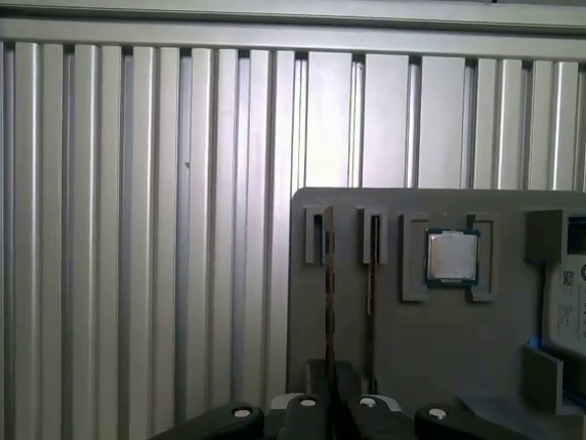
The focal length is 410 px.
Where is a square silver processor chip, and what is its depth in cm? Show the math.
Location: (453, 264)
Opposite edges: (450, 282), (452, 230)
Size in pixels = √((452 − 450)² + (282 − 230)²) = 52 px
Actual size ≈ 3.4 cm
Depth = focal length × actual size / size in pixels = 410 × 3.4 / 52 = 26.8 cm
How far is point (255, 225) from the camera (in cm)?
27.8
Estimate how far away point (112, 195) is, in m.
0.276
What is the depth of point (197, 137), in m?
0.276
